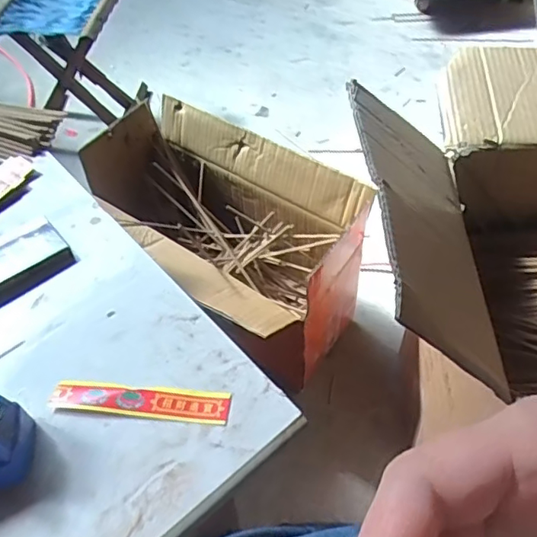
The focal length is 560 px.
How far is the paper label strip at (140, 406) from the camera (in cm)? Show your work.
Endpoints: (51, 396), (230, 410)
True size ~ 13.7 cm
Size in pixels = sqrt((230 - 51)**2 + (410 - 396)**2) = 180 px
Depth = focal length * true size / size in pixels = 560 * 13.7 / 180 = 42.6 cm
